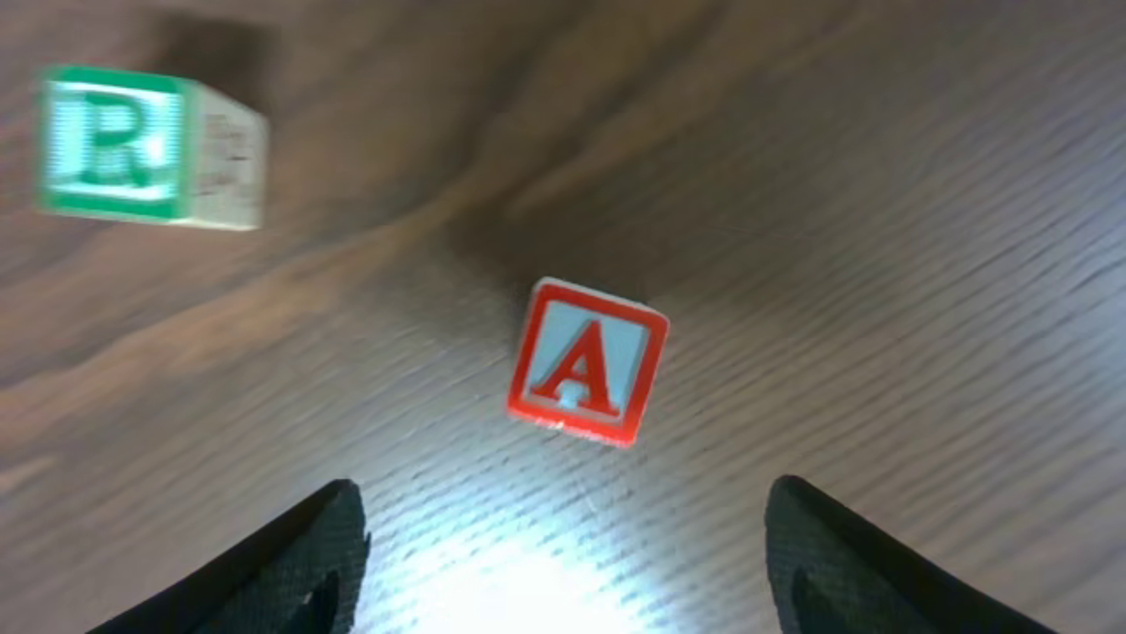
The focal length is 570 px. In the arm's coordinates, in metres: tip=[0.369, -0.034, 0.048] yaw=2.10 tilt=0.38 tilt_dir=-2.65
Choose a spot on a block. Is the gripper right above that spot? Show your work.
Block: pixel (153, 147)
Where the gripper would land: (555, 432)
Error right in the image ≈ -0.084 m
Error up in the image ≈ 0.069 m
Image right, in the arm's axes = (cos(yaw), sin(yaw)) = (cos(2.10), sin(2.10)) = (-0.505, 0.863)
Image up, in the arm's axes = (-sin(yaw), cos(yaw)) = (-0.863, -0.505)
Move = error right · image right + error up · image up = -0.084 · (-0.505, 0.863) + 0.069 · (-0.863, -0.505) = (-0.017, -0.107) m
Target = tip + move = (0.369, -0.034) + (-0.017, -0.107) = (0.352, -0.141) m
Length of the move = √((-0.017)² + (-0.107)²) = 0.108 m
Lined up (within 0.02 m)? 0.108 ≥ 0.02, so no
